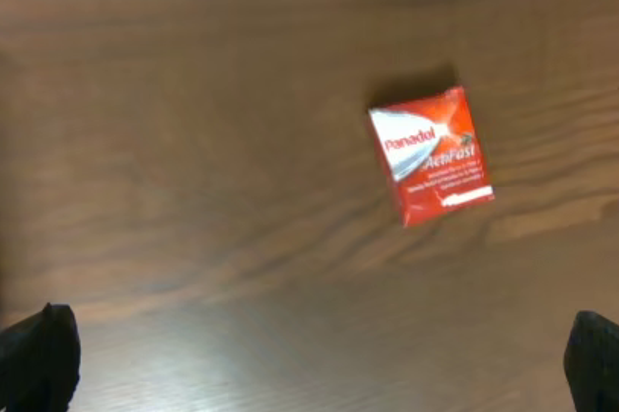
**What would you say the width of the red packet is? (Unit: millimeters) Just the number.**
69

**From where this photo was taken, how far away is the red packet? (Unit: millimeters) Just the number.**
352

